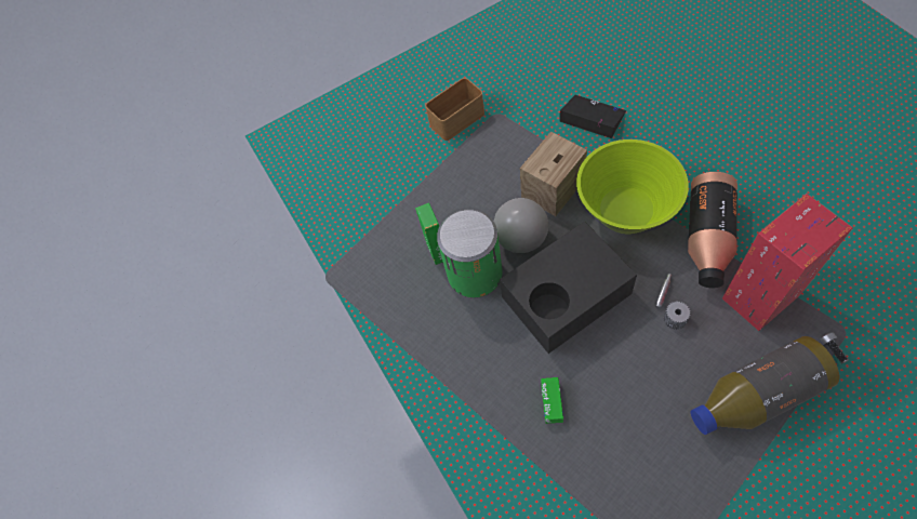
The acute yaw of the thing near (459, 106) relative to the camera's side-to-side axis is 39 degrees.
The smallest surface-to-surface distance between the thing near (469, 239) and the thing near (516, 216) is 8 millimetres.
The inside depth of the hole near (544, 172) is 4 millimetres.
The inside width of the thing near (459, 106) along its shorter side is 44 millimetres.
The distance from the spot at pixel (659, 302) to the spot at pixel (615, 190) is 179 millimetres.
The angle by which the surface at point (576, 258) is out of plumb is 90 degrees.
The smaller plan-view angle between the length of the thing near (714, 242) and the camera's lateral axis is 79 degrees.
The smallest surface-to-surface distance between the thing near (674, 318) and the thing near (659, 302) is 8 millimetres.
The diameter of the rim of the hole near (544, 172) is 14 millimetres.
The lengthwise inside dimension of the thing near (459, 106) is 78 millimetres.
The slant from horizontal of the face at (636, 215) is 0 degrees.
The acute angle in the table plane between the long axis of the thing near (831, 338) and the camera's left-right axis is 68 degrees.
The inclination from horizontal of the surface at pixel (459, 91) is 90 degrees.
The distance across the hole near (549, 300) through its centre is 49 millimetres.
